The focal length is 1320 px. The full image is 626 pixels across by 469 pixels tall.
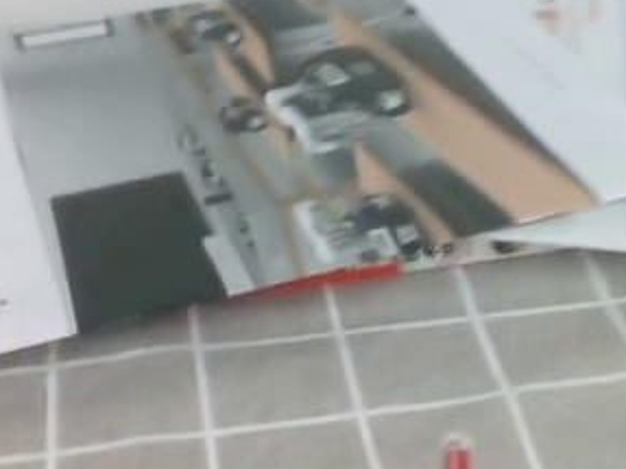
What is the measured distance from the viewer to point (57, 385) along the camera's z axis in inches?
17.06

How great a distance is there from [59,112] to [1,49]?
6.6 centimetres

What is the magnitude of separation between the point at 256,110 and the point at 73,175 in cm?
8.0

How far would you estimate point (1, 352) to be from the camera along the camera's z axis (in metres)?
0.416

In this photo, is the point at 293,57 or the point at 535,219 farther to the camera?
the point at 293,57

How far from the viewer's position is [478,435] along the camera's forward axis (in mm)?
411

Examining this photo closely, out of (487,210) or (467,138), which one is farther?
(467,138)

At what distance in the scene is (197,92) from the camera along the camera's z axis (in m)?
0.543

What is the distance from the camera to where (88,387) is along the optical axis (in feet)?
1.417

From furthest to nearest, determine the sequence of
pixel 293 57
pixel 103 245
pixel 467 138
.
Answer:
pixel 293 57 > pixel 467 138 > pixel 103 245

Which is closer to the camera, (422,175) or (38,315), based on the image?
(38,315)

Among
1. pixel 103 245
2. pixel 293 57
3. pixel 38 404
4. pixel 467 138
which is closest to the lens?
pixel 38 404

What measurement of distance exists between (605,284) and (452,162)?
7.2 centimetres

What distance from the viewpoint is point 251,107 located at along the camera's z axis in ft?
1.742

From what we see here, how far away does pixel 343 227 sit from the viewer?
18.09 inches

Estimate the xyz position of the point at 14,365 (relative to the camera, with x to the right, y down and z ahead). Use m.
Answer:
(-0.098, 0.043, 0.441)

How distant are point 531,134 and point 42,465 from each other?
0.221m

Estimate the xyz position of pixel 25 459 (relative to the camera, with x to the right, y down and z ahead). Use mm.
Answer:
(-87, 68, 407)

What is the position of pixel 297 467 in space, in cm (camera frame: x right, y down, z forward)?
(-0.5, 7.0, 40.2)

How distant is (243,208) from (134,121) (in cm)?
8.0

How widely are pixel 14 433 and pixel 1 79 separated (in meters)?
0.194

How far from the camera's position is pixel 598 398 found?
1.388ft

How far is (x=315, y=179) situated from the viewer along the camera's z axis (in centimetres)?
48.6
